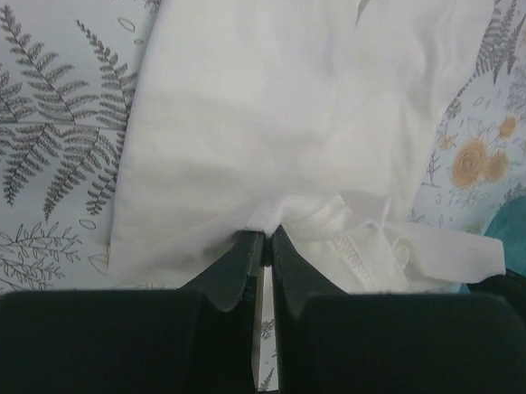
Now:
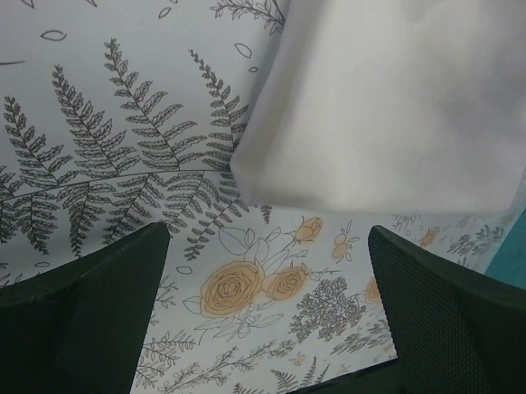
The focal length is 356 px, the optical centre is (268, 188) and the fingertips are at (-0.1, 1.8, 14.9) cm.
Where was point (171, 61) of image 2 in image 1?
[60, 28]
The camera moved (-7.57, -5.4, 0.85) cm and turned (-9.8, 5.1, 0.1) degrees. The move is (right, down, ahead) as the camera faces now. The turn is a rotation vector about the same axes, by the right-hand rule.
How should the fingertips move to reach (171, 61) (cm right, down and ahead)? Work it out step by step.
Same point in image 1: (60, 28)
Lens distortion: small
Without the rotation = (60, 28) rotated by (9.8, -5.1, -0.1) degrees = (-11, -65)
Parallax in x = -11 − 171 = -182 px
Pixels from centre = -11 − 268 = -279 px
Depth = (focal length × move right − pixels from centre × move ahead) ÷ parallax = (356 × (-7.57) − (-279) × 0.85) ÷ (-182) = (-2694.92 − (-237.15)) ÷ (-182) = -2457.77 ÷ (-182) = 13.5 cm
Right of the camera = (x − centre x) × depth ÷ focal length = (171 − 268) × 13.5 ÷ 356 = -3.7 cm
Down from the camera = (y − centre y) × depth ÷ focal length = (61 − 188) × 13.5 ÷ 356 = -4.8 cm
From the fingertips = (right, down, depth) − fingertips = (-3.7, -4.8, 13.5) − (-0.1, 1.8, 14.9) = (-3.6, -6.6, -1.4) cm
Between the fingers? no
